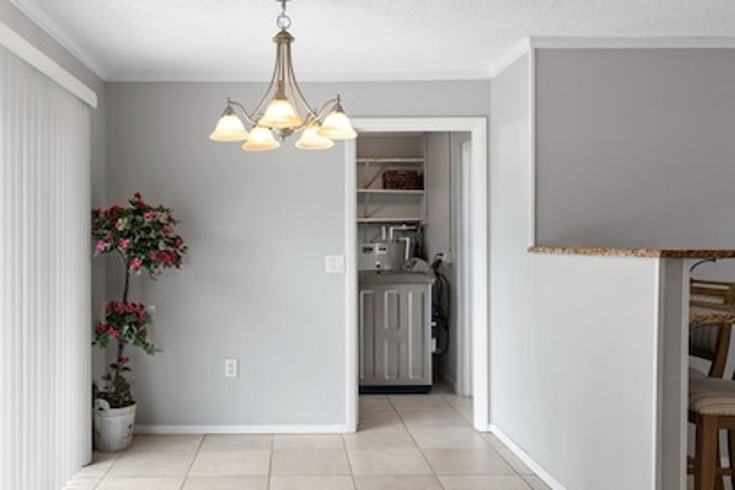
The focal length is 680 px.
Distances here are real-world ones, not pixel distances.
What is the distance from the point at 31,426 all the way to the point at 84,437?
773 millimetres

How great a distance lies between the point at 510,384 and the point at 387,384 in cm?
162

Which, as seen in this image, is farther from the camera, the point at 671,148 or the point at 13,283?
the point at 671,148

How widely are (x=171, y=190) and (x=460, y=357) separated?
9.22ft

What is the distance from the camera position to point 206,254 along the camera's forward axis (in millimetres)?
4261

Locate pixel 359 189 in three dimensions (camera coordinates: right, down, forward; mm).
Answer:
(-87, -526, 6417)

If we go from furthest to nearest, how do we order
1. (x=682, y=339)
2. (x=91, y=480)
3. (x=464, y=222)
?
1. (x=464, y=222)
2. (x=91, y=480)
3. (x=682, y=339)

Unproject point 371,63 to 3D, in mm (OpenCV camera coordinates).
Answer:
(19, -1105, 4156)

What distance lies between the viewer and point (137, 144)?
13.8 ft

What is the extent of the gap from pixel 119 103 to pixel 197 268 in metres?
1.18

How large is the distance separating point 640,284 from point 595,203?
4.47ft

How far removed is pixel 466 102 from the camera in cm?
452

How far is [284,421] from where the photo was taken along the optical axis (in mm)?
4361

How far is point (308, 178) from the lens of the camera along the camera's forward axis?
435 centimetres

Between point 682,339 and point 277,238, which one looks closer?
point 682,339

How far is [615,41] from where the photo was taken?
3891 millimetres

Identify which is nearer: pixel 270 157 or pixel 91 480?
pixel 91 480

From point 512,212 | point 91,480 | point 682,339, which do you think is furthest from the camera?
point 512,212

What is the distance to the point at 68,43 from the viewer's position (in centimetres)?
348

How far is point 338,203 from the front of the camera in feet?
14.3

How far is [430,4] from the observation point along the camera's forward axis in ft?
10.5

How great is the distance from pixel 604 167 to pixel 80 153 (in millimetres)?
2869

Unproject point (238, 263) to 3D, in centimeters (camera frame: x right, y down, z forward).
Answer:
(-83, 12, 429)
